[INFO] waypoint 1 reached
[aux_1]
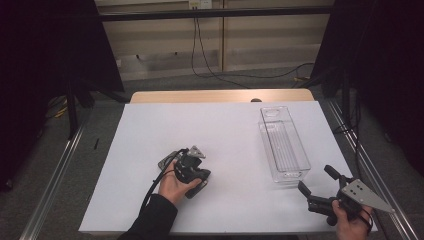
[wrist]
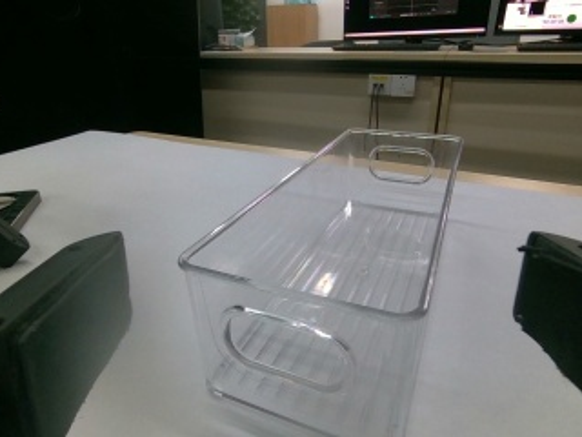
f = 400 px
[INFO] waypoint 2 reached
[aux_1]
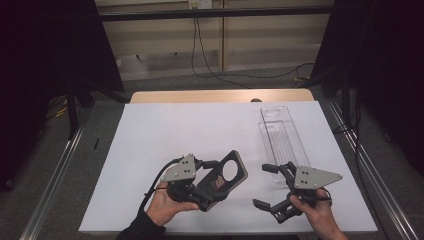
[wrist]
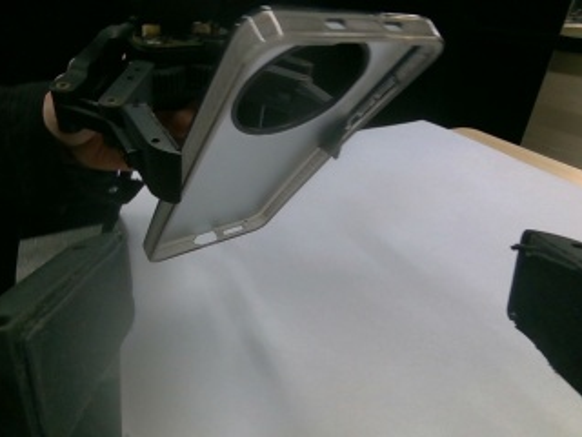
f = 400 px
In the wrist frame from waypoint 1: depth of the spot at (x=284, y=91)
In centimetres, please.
164.4
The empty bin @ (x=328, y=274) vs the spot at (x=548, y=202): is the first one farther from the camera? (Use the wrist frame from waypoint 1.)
No.
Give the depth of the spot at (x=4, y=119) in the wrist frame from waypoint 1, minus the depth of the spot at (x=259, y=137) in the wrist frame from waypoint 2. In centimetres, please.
89.0
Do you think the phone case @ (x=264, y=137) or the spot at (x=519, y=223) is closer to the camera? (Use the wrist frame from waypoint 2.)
phone case @ (x=264, y=137)
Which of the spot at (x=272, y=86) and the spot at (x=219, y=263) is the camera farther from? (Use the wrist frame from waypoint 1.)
spot at (x=272, y=86)
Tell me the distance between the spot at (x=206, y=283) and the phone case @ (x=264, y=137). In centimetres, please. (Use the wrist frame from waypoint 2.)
18.6
